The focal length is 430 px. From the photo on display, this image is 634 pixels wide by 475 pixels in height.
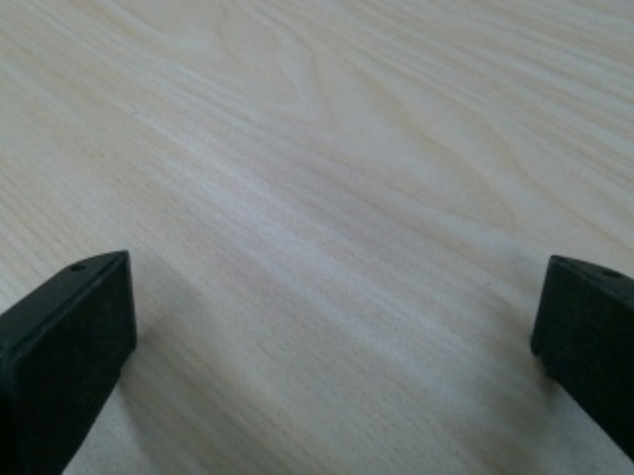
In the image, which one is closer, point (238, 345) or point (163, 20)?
point (238, 345)

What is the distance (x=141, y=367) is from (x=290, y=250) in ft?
0.146

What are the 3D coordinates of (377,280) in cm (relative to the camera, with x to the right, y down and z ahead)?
(1.5, 1.0, 10.7)

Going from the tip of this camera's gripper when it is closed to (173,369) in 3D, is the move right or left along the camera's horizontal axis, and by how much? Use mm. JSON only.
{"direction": "left", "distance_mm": 34}

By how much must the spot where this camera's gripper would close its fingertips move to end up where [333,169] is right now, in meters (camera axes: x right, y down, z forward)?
(0.003, -0.028, 0.009)

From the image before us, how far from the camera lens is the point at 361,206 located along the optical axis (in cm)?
11.6

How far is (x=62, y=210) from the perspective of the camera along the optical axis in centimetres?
11.2

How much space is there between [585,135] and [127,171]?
0.435 feet

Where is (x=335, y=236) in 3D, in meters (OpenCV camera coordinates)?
(0.005, 0.000, 0.112)

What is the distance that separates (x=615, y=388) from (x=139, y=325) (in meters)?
0.093

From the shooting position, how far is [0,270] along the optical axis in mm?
104

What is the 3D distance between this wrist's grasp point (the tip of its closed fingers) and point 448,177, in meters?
0.044

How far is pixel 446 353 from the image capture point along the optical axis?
0.099 m

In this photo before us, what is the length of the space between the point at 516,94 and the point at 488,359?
8.4cm

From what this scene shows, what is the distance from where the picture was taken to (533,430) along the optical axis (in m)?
0.093

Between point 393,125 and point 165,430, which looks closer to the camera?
point 165,430

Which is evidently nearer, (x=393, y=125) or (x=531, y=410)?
(x=531, y=410)

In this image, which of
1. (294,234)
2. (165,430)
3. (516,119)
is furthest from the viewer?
(516,119)

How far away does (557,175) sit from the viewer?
0.123m

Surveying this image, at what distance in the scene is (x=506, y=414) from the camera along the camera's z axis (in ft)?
0.309

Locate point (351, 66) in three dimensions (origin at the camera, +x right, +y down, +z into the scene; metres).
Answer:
(0.011, -0.055, 0.140)

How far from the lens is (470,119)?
0.131m

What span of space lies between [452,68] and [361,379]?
103 mm

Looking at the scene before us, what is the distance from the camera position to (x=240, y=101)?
13.1 cm

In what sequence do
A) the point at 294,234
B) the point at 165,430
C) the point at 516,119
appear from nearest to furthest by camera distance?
the point at 165,430 < the point at 294,234 < the point at 516,119

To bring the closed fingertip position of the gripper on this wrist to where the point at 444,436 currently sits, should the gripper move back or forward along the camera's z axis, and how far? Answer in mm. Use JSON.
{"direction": "back", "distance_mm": 21}

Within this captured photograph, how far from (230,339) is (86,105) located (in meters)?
0.088
